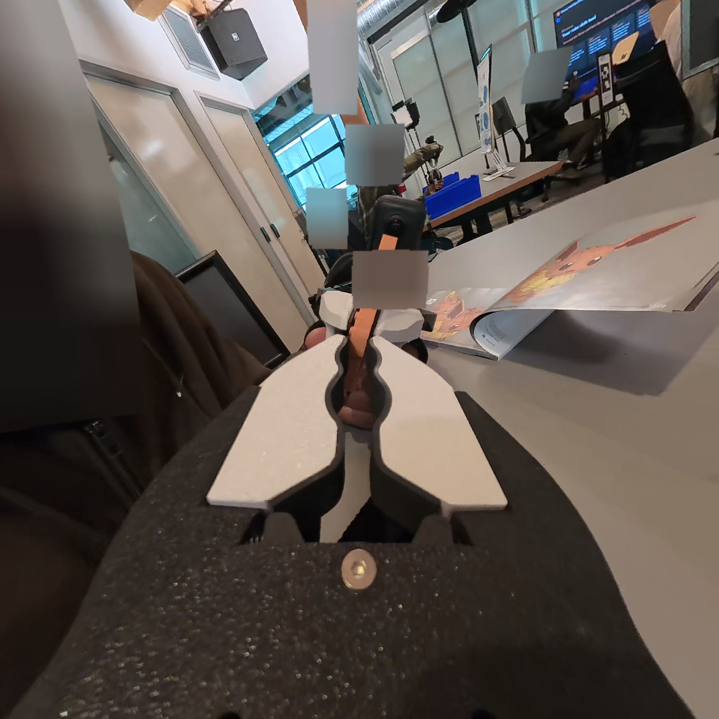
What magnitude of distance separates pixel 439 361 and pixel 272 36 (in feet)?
15.45

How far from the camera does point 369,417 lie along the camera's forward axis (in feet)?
0.86

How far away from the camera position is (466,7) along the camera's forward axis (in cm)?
234.9

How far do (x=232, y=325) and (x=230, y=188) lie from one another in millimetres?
2798

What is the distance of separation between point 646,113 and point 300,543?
268.8 centimetres

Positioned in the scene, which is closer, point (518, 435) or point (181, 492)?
point (181, 492)

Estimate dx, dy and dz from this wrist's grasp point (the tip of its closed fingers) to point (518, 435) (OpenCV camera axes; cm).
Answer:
(11.1, 6.2, 6.5)

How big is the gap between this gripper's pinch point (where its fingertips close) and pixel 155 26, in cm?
403.3

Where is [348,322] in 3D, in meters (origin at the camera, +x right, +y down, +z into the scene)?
(-0.005, -0.018, 0.149)

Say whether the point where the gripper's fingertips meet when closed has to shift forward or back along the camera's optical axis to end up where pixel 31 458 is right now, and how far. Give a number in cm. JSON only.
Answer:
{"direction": "forward", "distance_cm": 7.3}

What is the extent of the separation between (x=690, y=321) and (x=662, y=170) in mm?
462

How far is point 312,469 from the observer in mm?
70

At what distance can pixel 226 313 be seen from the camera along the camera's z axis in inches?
28.72

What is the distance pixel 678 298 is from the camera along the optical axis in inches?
5.91

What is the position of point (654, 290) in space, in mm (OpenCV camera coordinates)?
(160, -38, 164)

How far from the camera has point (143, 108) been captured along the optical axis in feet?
7.32

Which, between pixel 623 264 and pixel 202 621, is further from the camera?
pixel 623 264

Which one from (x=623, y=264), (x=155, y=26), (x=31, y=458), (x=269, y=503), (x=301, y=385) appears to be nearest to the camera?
(x=269, y=503)

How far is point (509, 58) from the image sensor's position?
472.7 centimetres

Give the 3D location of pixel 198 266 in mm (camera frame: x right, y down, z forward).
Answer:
(-370, -215, 693)

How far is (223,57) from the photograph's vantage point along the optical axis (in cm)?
312.2

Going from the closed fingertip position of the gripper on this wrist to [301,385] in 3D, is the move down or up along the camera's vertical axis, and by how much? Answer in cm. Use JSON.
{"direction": "down", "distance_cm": 1.7}

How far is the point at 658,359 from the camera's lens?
210 mm

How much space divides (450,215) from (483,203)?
0.16 metres

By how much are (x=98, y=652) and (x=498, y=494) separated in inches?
2.87

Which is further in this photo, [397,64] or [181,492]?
[397,64]

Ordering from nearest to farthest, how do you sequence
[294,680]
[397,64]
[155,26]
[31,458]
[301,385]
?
[294,680]
[301,385]
[31,458]
[155,26]
[397,64]
